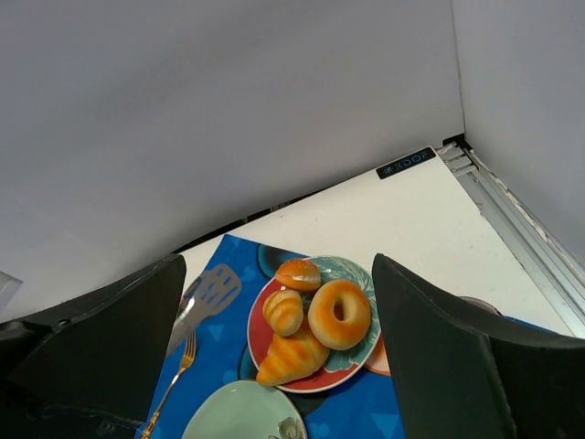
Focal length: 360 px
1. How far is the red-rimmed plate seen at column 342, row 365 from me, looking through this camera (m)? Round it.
0.48
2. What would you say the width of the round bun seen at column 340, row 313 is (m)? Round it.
0.08
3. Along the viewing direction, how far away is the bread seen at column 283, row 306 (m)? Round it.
0.48
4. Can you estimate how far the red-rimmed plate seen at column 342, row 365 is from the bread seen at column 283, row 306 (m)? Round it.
0.11
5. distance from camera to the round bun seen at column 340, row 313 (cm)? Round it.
48
